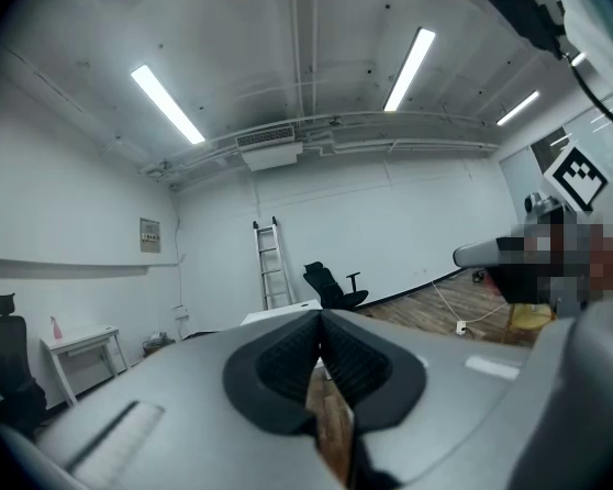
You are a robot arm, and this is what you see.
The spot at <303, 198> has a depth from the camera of 263 cm.
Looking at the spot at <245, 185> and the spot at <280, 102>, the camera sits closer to the spot at <280, 102>.
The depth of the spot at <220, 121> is 188 cm.
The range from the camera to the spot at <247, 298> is 255 cm.
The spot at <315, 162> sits 265 cm from the camera.
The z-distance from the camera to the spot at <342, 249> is 258 cm.
